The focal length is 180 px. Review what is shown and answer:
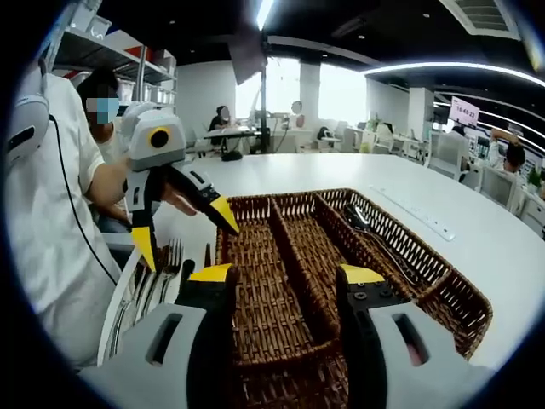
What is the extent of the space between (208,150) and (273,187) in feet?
10.430

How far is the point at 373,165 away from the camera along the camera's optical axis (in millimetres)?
730

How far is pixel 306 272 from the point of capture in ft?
0.529

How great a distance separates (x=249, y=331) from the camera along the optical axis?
13.2 cm

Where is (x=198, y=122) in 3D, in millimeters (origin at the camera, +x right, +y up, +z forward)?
(-2040, 1666, 3841)

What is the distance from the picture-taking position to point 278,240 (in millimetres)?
253

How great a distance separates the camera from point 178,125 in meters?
0.172

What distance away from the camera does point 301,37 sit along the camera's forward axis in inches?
115.69

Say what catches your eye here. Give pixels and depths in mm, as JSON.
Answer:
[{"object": "three-slot wicker basket", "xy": [294, 256], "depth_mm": 191}]

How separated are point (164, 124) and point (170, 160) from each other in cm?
5.2

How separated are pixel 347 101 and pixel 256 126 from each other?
450.3cm

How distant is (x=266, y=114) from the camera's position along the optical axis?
98.2 centimetres

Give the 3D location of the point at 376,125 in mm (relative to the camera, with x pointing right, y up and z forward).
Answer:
(2010, 1386, 3301)

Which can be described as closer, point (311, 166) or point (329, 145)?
point (311, 166)

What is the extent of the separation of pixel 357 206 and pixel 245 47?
95.6 cm

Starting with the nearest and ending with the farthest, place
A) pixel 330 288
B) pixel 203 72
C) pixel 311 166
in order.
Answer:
pixel 330 288 → pixel 311 166 → pixel 203 72

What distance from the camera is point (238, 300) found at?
16.7 cm

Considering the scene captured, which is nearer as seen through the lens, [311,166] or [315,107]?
[311,166]
